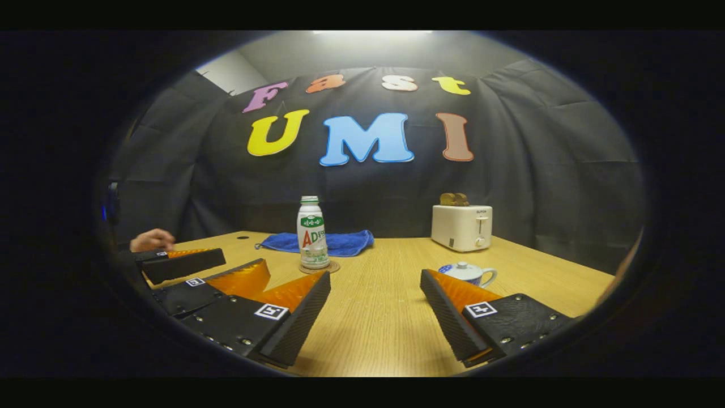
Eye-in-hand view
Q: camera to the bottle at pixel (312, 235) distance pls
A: 364mm
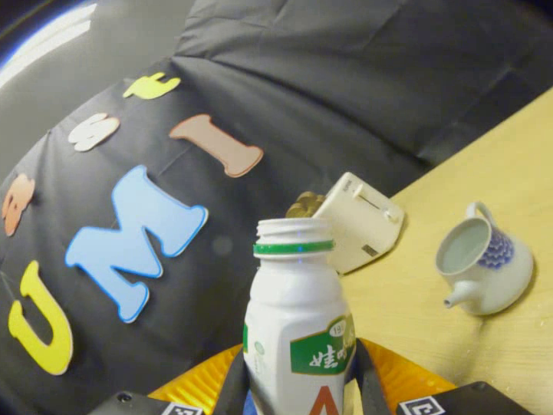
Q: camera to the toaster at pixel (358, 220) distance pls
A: 476mm
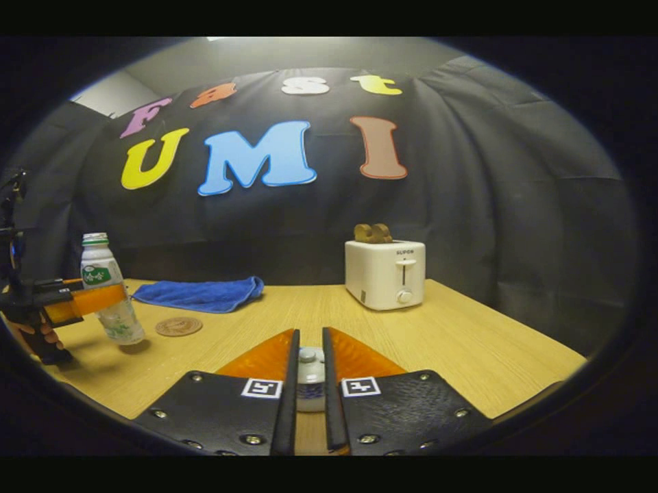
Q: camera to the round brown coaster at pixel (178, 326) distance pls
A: 270mm
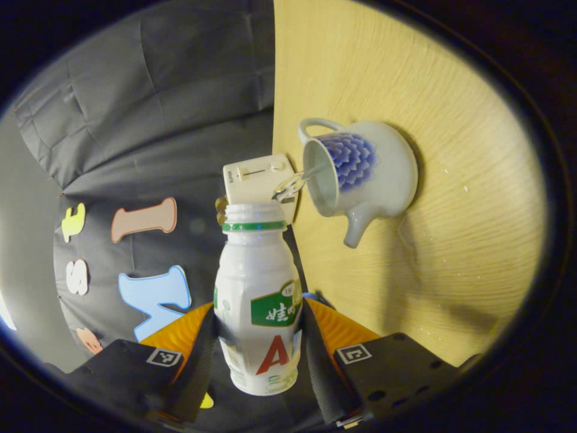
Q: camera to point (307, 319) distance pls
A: 107mm
